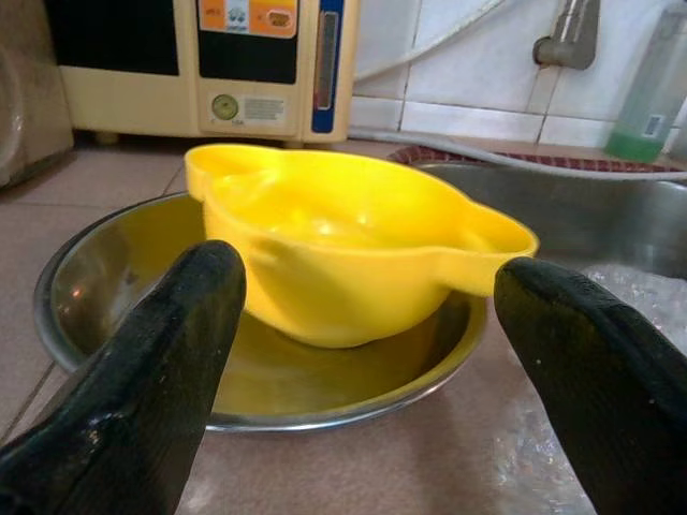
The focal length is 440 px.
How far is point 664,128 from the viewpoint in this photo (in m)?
0.524

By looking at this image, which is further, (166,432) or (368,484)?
(368,484)

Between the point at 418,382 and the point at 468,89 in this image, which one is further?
the point at 468,89

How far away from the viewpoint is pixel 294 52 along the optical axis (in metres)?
0.325

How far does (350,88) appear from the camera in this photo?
1.178ft

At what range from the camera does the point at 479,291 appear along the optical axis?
5.61 inches

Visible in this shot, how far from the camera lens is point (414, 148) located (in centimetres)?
47.2

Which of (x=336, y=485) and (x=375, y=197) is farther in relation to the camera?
(x=375, y=197)

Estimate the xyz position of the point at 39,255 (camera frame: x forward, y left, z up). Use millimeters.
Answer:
(216, 155, 1)

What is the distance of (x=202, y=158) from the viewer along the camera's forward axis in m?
0.195

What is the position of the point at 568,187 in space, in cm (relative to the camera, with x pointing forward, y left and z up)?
(50.5, -26.4, 8.3)

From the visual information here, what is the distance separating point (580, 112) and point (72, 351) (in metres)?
0.633

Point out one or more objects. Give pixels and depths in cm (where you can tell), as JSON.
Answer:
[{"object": "yellow plastic bowl", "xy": [344, 240]}, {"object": "shallow steel dish", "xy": [290, 378], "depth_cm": 16.4}]

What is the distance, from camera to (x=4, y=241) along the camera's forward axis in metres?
0.222

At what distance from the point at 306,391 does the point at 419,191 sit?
0.107m

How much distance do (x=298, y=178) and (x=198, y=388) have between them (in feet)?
0.517

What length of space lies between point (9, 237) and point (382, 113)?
0.409 metres

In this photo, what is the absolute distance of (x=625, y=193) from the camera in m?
0.518
